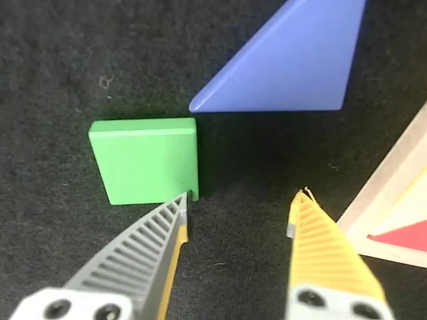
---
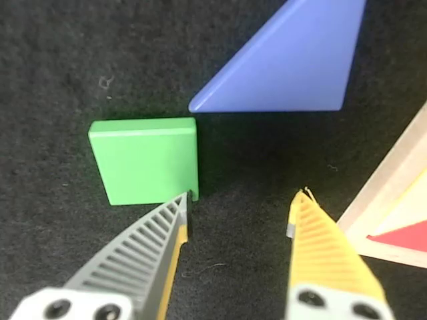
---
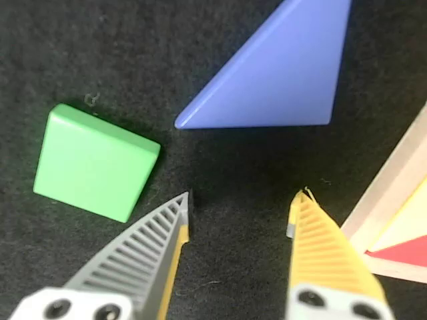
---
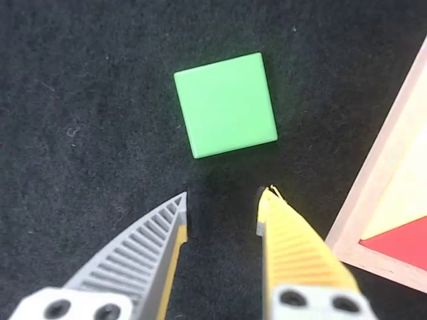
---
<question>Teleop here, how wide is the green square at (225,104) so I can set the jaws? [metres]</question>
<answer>0.035 meters</answer>
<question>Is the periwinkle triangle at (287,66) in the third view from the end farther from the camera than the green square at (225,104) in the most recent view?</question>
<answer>no</answer>
